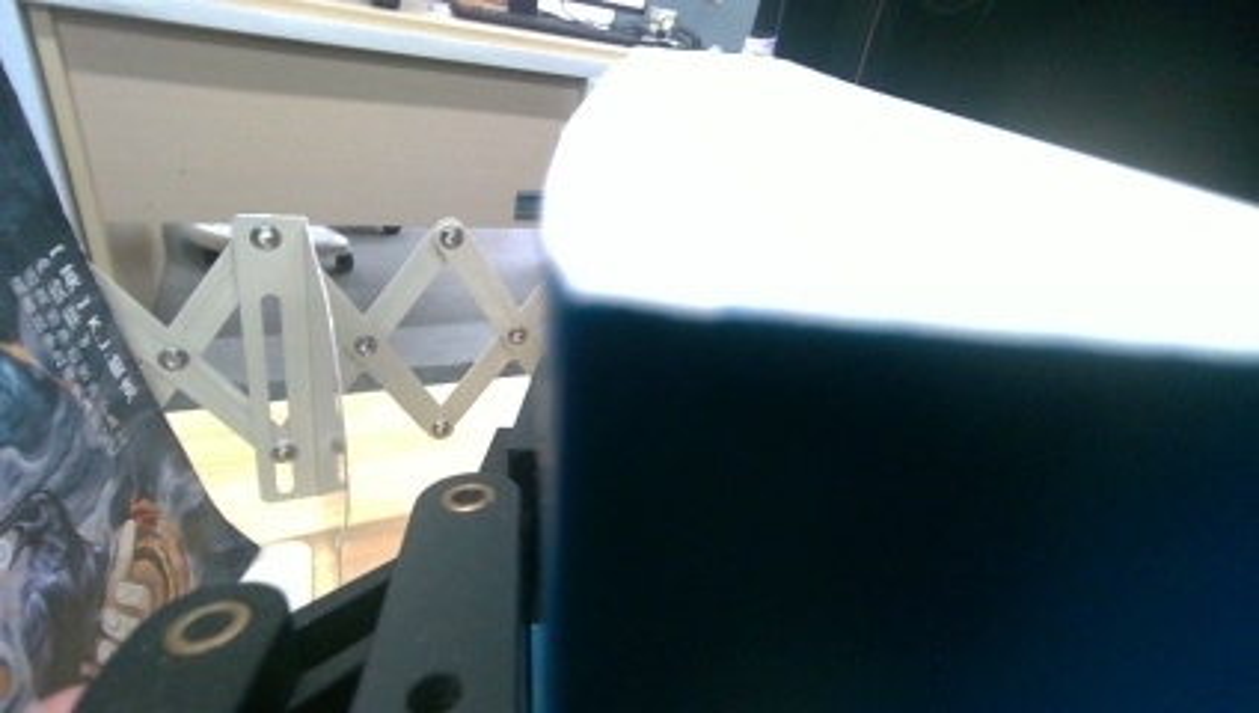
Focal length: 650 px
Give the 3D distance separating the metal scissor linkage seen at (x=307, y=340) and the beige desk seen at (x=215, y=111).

About 119.4 cm

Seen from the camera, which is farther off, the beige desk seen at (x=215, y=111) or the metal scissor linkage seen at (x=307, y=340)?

The beige desk

